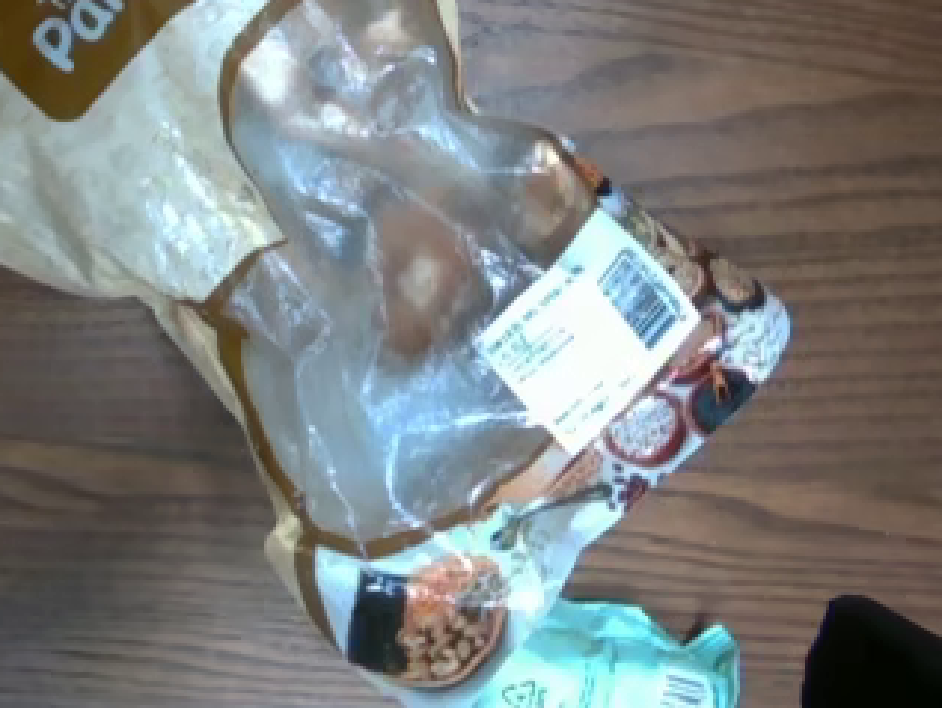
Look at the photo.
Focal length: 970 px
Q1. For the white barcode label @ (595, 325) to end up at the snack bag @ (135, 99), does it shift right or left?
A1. Left

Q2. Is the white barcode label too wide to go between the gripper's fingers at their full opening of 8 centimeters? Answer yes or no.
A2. No

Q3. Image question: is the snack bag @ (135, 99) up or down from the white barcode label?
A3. Up

